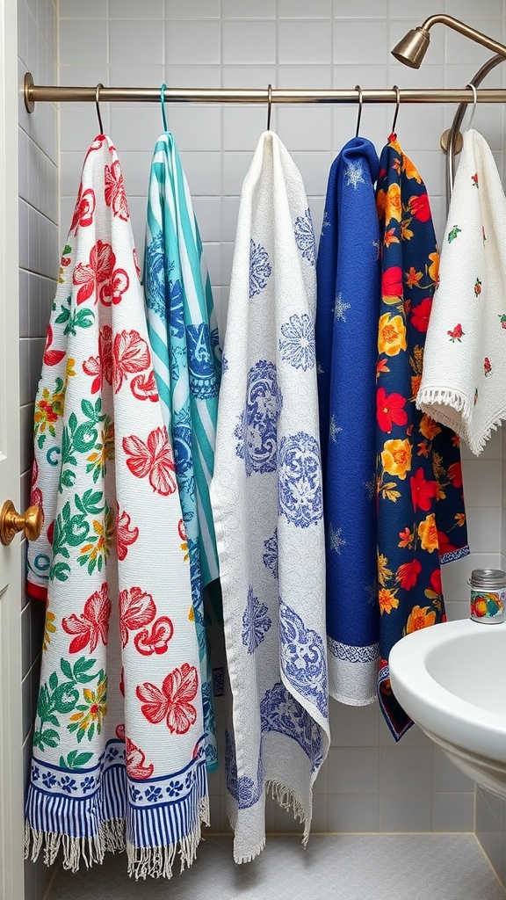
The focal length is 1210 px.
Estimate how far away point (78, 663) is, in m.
2.05
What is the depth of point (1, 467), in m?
1.83
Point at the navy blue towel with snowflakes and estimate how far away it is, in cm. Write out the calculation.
Pixel: (348, 417)
Edge pixels: (348, 142), (357, 705)
Apparent size = sqrt((357 - 348)^2 + (705 - 142)^2) = 563 px
Real size ≈ 101.1 cm
Depth = focal length * real size / apparent size = 1210 * 101.1 / 563 = 217.3 cm
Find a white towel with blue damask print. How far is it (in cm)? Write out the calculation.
Pixel: (270, 504)
Edge pixels: (259, 850), (270, 137)
Apparent size = sqrt((270 - 259)^2 + (850 - 137)^2) = 713 px
Real size ≈ 126.9 cm
Depth = focal length * real size / apparent size = 1210 * 126.9 / 713 = 215.4 cm
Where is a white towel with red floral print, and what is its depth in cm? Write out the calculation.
Pixel: (112, 572)
Edge pixels: (97, 141), (129, 869)
Apparent size = sqrt((129 - 97)^2 + (869 - 141)^2) = 729 px
Real size ≈ 123.9 cm
Depth = focal length * real size / apparent size = 1210 * 123.9 / 729 = 205.7 cm
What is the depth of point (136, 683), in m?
2.04
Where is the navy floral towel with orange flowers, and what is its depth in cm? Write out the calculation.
Pixel: (408, 432)
Edge pixels: (394, 135), (399, 738)
Apparent size = sqrt((399 - 394)^2 + (738 - 135)^2) = 603 px
Real size ≈ 108.0 cm
Depth = focal length * real size / apparent size = 1210 * 108.0 / 603 = 216.7 cm
